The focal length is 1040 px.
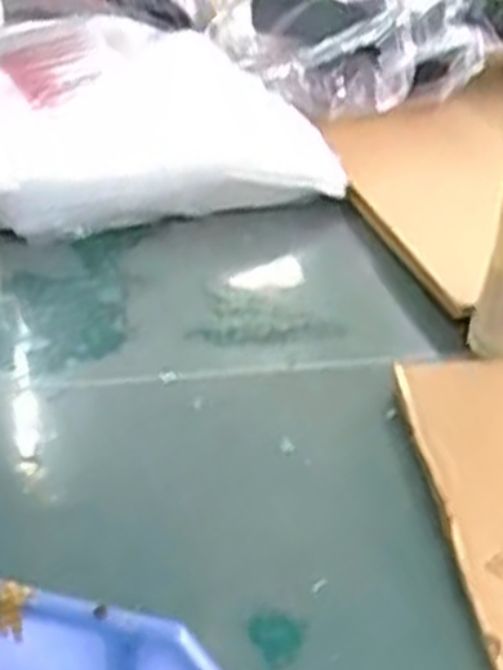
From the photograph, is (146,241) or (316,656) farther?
(146,241)

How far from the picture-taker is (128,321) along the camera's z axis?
75.5 cm

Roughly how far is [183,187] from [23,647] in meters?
0.528

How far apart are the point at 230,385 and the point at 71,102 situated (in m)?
0.476

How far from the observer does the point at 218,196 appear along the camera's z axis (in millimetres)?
900

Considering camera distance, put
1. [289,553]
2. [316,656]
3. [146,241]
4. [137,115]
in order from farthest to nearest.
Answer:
[137,115]
[146,241]
[289,553]
[316,656]

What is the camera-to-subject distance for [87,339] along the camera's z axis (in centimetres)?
73.2

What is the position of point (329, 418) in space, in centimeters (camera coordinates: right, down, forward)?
(5.0, 5.4, 66.7)

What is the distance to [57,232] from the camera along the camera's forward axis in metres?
0.862

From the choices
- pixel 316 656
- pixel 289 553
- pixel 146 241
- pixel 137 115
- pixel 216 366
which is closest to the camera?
pixel 316 656

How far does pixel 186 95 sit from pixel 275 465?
23.12 inches

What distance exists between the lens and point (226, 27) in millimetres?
1168

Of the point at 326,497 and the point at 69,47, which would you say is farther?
the point at 69,47

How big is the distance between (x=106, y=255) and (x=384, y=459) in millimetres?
326

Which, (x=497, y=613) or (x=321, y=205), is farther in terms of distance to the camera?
(x=321, y=205)

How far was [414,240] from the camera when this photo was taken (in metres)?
1.226

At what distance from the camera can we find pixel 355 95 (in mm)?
1085

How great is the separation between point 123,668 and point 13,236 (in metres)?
0.502

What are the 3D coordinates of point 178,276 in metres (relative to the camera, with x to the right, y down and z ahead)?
(-0.057, -0.045, 0.810)

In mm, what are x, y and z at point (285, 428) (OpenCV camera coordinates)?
(21, 59, 653)

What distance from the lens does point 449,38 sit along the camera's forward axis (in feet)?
3.620

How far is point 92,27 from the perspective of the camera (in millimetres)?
1145

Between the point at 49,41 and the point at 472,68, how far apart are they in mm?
448
